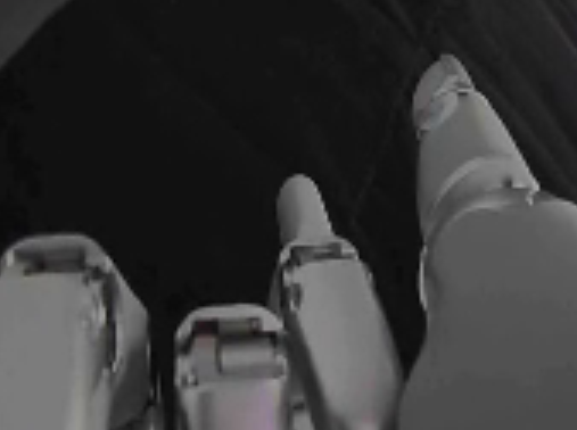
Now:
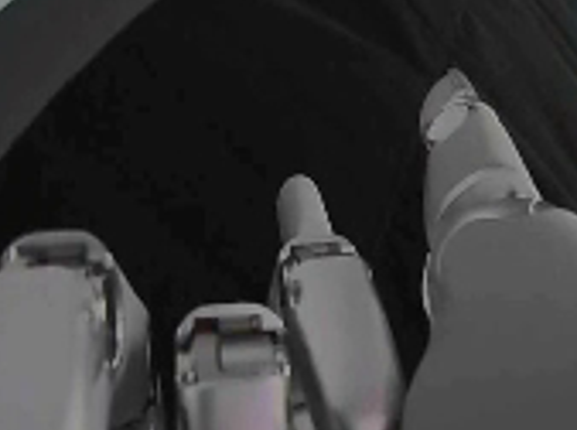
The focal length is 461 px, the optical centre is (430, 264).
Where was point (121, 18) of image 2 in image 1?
out of view
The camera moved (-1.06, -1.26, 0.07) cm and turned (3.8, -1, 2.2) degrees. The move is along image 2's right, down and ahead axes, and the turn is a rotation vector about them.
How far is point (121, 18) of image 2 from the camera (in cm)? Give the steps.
Same point in image 1: out of view, so can't triangulate
Depth by eye ~ 27.5 cm
